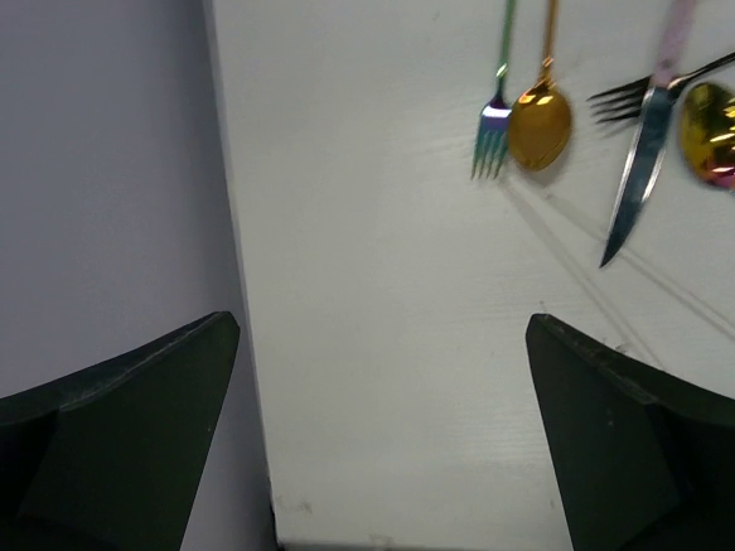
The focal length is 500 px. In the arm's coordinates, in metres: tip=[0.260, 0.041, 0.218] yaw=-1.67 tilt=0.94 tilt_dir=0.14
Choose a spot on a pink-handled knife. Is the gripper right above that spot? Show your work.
Pink-handled knife: at (643, 148)
Where the gripper would land: (487, 297)
Error right in the image ≈ 0.101 m
Error up in the image ≈ 0.096 m
Image right, in the arm's axes = (cos(yaw), sin(yaw)) = (cos(-1.67), sin(-1.67)) = (-0.099, -0.995)
Image up, in the arm's axes = (-sin(yaw), cos(yaw)) = (0.995, -0.099)
Move = error right * image right + error up * image up = 0.101 * (-0.099, -0.995) + 0.096 * (0.995, -0.099) = (0.086, -0.110) m
New position = tip + move = (0.260, 0.041) + (0.086, -0.110) = (0.346, -0.069) m
Distance to move = sqrt(0.086^2 + (-0.110)^2) = 0.140 m
Lined up (within 0.02 m)? 0.140 >= 0.02, so no
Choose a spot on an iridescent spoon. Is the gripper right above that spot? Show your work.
Iridescent spoon: at (719, 139)
Where the gripper would land: (487, 297)
Error right in the image ≈ 0.138 m
Error up in the image ≈ 0.094 m
Image right, in the arm's axes = (cos(yaw), sin(yaw)) = (cos(-1.67), sin(-1.67)) = (-0.099, -0.995)
Image up, in the arm's axes = (-sin(yaw), cos(yaw)) = (0.995, -0.099)
Move = error right * image right + error up * image up = 0.138 * (-0.099, -0.995) + 0.094 * (0.995, -0.099) = (0.080, -0.147) m
New position = tip + move = (0.260, 0.041) + (0.080, -0.147) = (0.340, -0.106) m
Distance to move = sqrt(0.080^2 + (-0.147)^2) = 0.167 m
Lined up (within 0.02 m)? 0.167 >= 0.02, so no
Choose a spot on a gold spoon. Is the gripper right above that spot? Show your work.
Gold spoon: at (540, 129)
Where the gripper would land: (487, 297)
Error right in the image ≈ 0.038 m
Error up in the image ≈ 0.110 m
Image right, in the arm's axes = (cos(yaw), sin(yaw)) = (cos(-1.67), sin(-1.67)) = (-0.099, -0.995)
Image up, in the arm's axes = (-sin(yaw), cos(yaw)) = (0.995, -0.099)
Move = error right * image right + error up * image up = 0.038 * (-0.099, -0.995) + 0.110 * (0.995, -0.099) = (0.106, -0.049) m
New position = tip + move = (0.260, 0.041) + (0.106, -0.049) = (0.366, -0.008) m
Distance to move = sqrt(0.106^2 + (-0.049)^2) = 0.117 m
Lined up (within 0.02 m)? 0.117 >= 0.02, so no
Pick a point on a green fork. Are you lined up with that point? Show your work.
Green fork: at (492, 134)
Where the gripper would land: (487, 297)
Error right in the image ≈ 0.005 m
Error up in the image ≈ 0.115 m
Image right, in the arm's axes = (cos(yaw), sin(yaw)) = (cos(-1.67), sin(-1.67)) = (-0.099, -0.995)
Image up, in the arm's axes = (-sin(yaw), cos(yaw)) = (0.995, -0.099)
Move = error right * image right + error up * image up = 0.005 * (-0.099, -0.995) + 0.115 * (0.995, -0.099) = (0.114, -0.016) m
New position = tip + move = (0.260, 0.041) + (0.114, -0.016) = (0.374, 0.025) m
Distance to move = sqrt(0.114^2 + (-0.016)^2) = 0.115 m
Lined up (within 0.02 m)? 0.115 >= 0.02, so no
